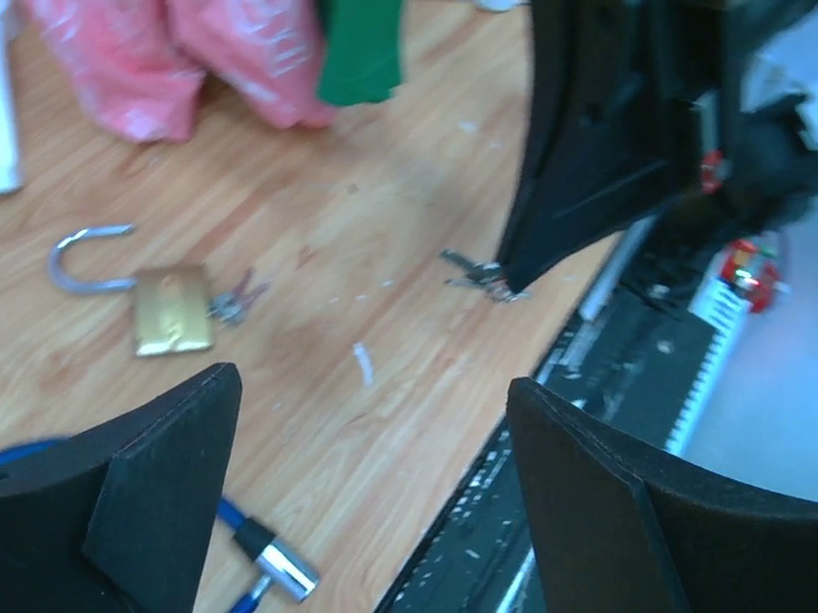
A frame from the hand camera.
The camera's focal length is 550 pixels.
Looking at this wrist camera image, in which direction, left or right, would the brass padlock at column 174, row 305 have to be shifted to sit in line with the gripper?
right
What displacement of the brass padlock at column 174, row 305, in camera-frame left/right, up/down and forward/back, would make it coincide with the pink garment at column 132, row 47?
0.028m left, 0.183m up, 0.009m back
